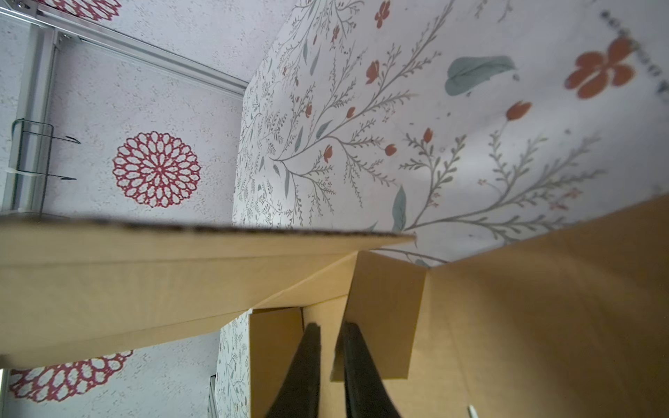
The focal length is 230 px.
Estimate the real-world distance between point <583, 85> and point <514, 87>. I need it in mm. Format: JSON Answer: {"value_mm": 22}
Estimate the camera's range to point <475, 71>. I need it in mm. Format: JSON Answer: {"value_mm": 115}
Can you tell how far point <160, 145> is from the camera in mm? Format: JSON Answer: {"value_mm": 568}
300 mm: is point <241, 326> farther than that from the camera? Format: JSON Answer: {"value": true}
how far behind point <489, 152>, depth-wise, is point <137, 20> in mm? Format: JSON Answer: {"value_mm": 358}
What's the range from the camera to point <514, 87> in mm? Format: JSON Answer: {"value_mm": 100}
